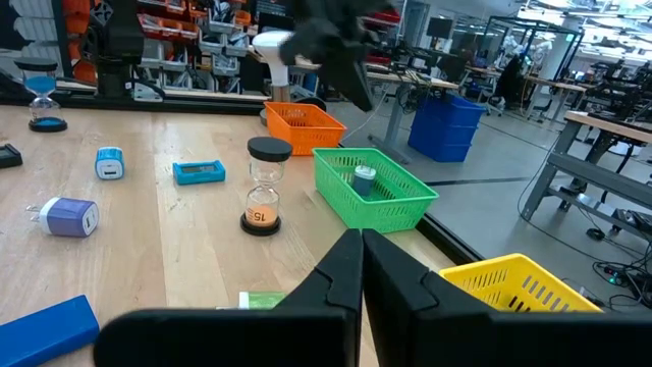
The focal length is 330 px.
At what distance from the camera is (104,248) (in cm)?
31.4

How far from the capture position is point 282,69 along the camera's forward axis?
697 mm

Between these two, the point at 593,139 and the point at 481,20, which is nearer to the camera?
the point at 593,139

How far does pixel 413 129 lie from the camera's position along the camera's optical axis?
149.39 inches

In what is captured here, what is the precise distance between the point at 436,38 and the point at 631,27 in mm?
2408

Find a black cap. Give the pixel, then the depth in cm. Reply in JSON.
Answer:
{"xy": [269, 150], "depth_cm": 33.3}

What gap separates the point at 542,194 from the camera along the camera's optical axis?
2.660 m

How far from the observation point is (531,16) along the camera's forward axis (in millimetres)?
4604

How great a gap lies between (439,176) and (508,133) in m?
2.461

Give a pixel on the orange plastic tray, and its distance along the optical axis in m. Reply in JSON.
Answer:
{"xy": [302, 128], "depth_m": 0.573}

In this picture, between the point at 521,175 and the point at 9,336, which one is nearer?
the point at 9,336

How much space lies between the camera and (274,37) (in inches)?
25.52

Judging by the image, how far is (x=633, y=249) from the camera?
2566 mm

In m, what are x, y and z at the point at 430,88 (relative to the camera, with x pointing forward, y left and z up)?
(3.436, -1.083, 1.027)

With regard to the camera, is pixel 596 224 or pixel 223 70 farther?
pixel 596 224

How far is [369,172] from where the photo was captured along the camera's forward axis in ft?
1.612

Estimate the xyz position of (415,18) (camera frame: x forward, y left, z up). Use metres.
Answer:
(4.290, -1.157, 2.195)

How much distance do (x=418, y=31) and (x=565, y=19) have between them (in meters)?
2.116

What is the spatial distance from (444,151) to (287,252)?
3475 mm
